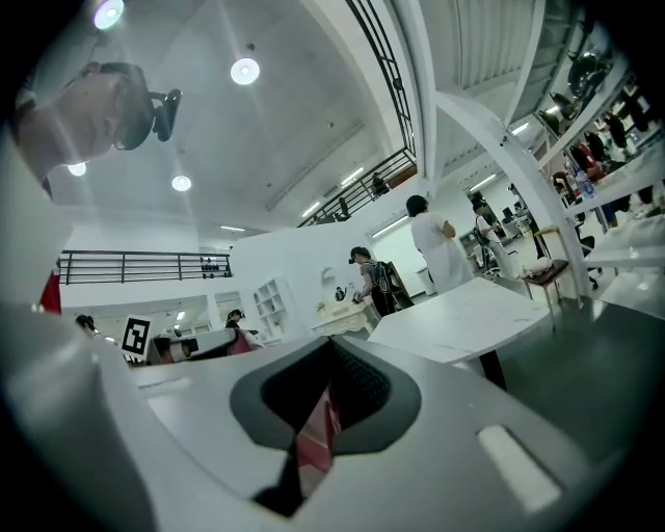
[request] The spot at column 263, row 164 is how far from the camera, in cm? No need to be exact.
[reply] Maybe 485 cm.
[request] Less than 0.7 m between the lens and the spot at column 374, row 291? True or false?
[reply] False.
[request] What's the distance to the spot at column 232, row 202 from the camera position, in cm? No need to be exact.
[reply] It's 562 cm away.
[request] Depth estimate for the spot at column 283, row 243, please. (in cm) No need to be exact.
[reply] Depth: 330 cm.
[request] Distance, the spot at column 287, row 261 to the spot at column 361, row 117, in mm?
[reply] I'd say 5648 mm.
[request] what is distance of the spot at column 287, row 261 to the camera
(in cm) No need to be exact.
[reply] Its depth is about 325 cm.
